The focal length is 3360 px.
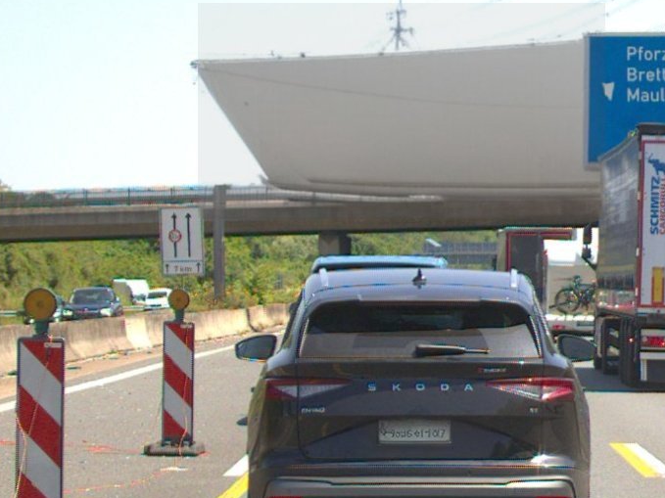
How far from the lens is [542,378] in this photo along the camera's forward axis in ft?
54.7

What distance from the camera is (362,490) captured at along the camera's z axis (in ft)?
54.5

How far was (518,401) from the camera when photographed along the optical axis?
16.7m

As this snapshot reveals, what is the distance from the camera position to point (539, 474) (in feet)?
54.3

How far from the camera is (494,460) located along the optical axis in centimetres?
1664

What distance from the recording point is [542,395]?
1670cm
